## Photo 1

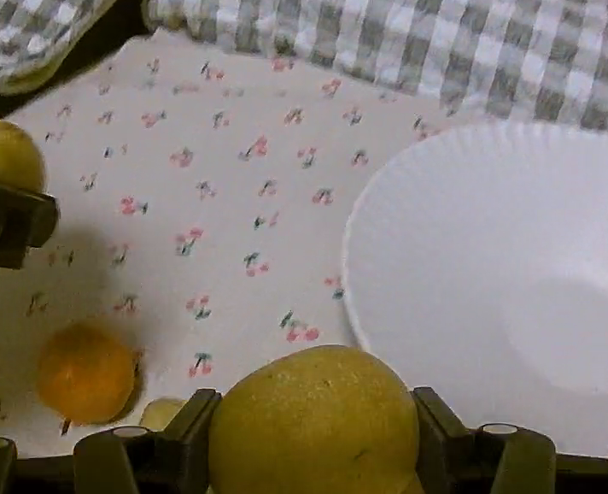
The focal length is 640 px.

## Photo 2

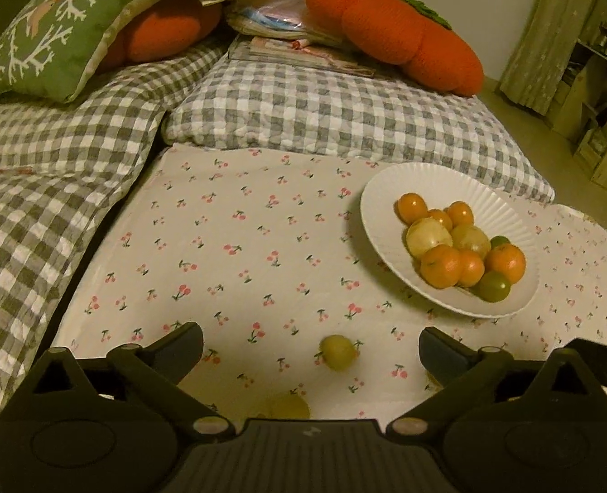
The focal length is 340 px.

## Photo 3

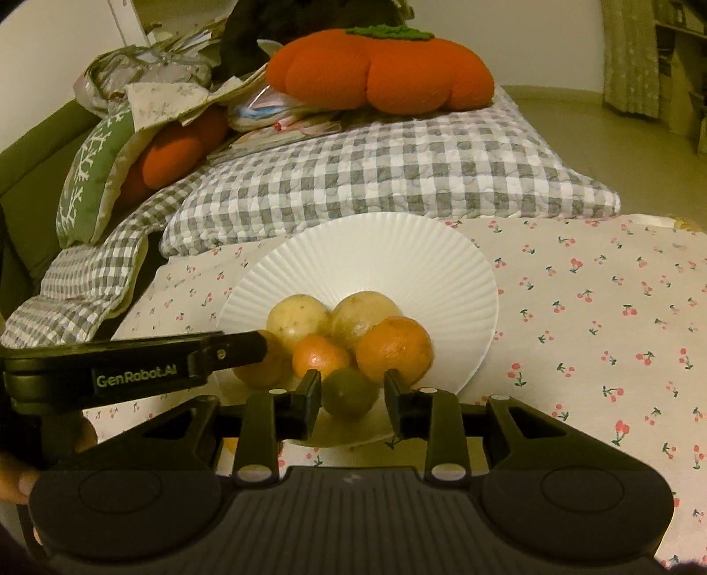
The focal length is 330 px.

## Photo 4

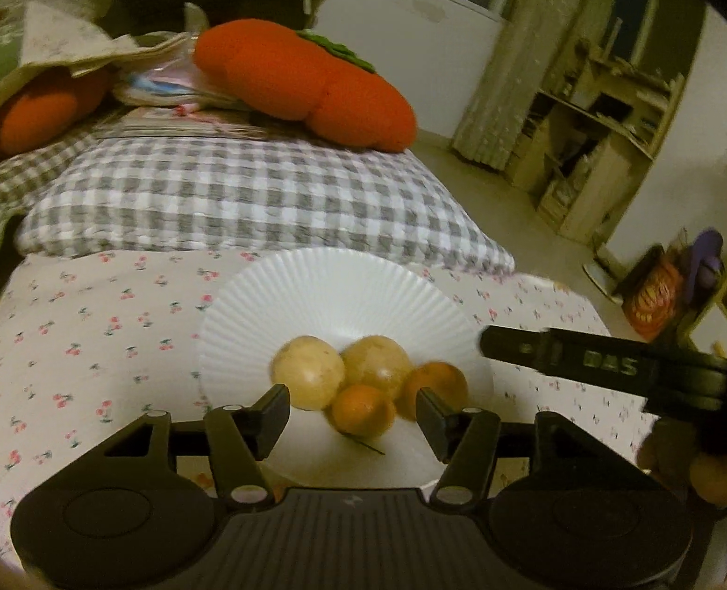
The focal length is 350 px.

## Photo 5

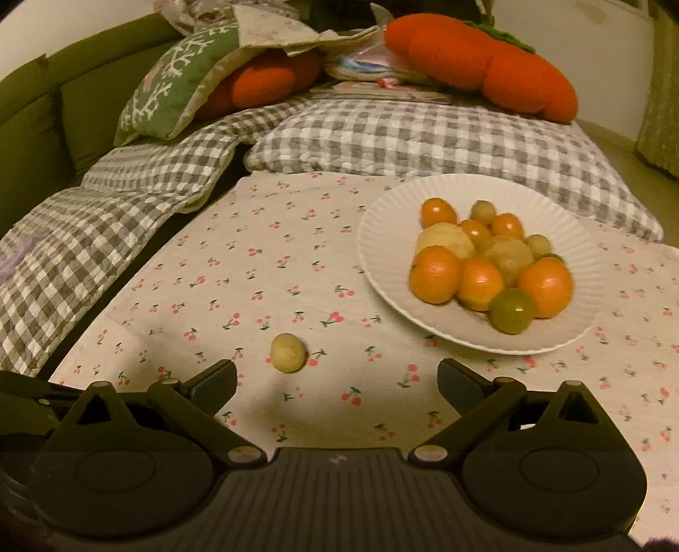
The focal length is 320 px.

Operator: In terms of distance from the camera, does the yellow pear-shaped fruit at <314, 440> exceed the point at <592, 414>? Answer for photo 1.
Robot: No
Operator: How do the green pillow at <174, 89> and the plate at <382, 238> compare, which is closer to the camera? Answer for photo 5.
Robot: The plate
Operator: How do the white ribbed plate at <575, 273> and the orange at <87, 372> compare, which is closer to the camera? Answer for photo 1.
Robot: The orange
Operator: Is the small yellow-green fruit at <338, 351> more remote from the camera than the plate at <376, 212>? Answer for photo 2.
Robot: No
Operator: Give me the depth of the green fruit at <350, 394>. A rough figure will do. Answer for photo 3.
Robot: 170 millimetres
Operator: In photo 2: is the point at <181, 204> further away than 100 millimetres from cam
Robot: Yes
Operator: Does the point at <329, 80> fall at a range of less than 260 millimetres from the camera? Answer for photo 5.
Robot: No
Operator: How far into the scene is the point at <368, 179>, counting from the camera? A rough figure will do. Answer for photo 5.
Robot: 374 millimetres
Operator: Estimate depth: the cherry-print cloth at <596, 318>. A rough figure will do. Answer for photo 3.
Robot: 204 millimetres
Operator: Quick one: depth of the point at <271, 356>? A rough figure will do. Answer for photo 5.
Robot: 214 millimetres
